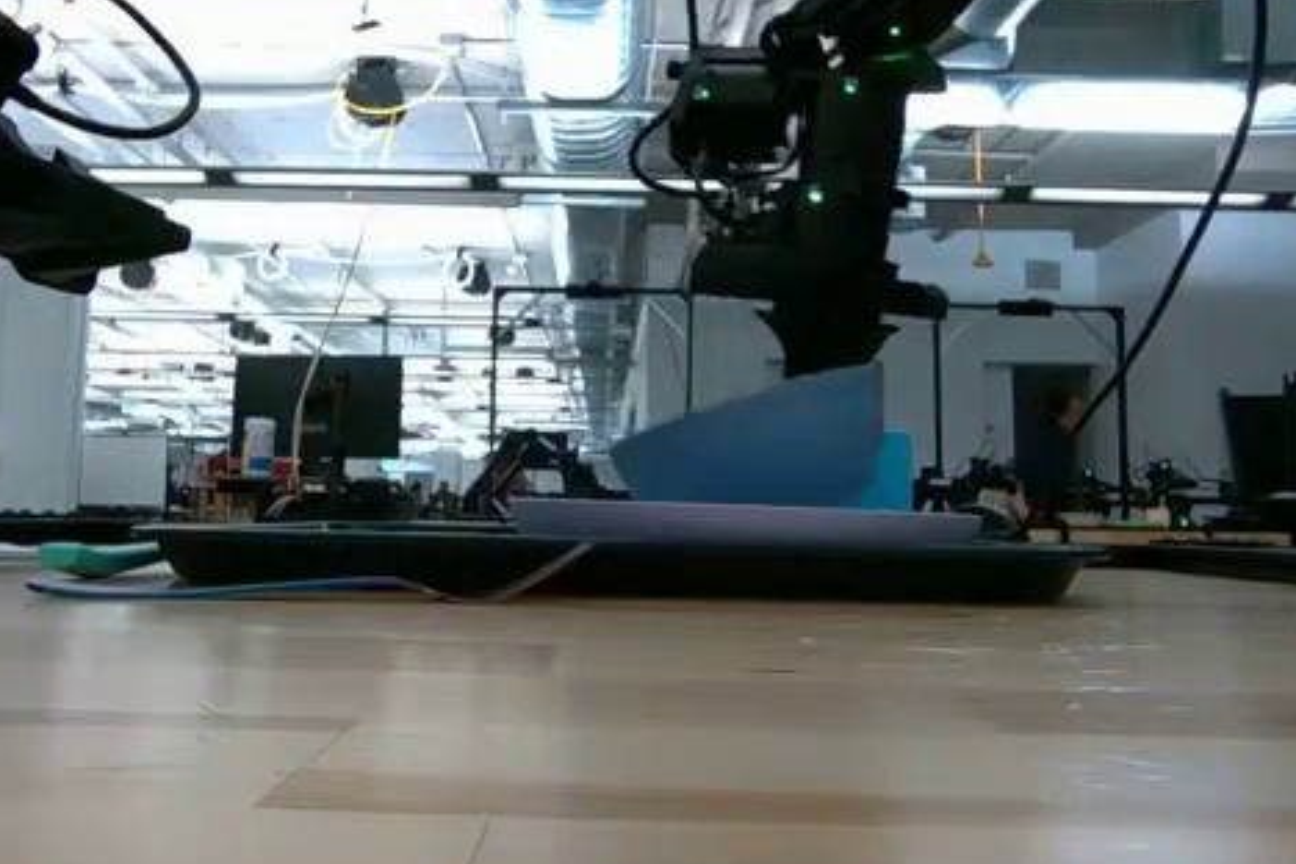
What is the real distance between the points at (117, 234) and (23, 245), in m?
0.034
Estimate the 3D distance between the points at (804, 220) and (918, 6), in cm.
12.9
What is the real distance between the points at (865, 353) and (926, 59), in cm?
16.2
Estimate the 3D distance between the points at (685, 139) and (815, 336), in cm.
14.2
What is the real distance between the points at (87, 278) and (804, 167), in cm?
39.5
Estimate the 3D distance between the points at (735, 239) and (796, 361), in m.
0.081
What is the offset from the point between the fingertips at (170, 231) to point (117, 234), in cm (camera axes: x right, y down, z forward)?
-1.2, 0.6, -2.1
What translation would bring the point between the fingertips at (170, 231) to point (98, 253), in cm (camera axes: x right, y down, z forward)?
-3.8, 0.7, 1.3
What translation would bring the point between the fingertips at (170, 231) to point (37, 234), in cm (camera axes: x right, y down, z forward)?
-3.9, 0.8, -3.1
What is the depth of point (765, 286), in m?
0.455
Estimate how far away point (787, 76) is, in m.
0.519
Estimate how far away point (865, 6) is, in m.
0.497
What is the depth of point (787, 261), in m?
0.460
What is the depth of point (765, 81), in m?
0.514
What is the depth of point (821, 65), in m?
0.531
